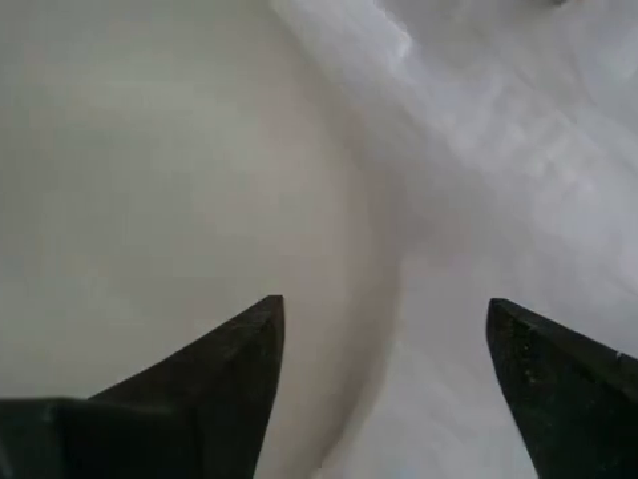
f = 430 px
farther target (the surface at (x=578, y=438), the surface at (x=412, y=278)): the surface at (x=412, y=278)
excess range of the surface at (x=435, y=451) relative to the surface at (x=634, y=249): 3.2 cm
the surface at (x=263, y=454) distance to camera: 19.4 cm
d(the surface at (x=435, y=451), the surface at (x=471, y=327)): 6.0 cm
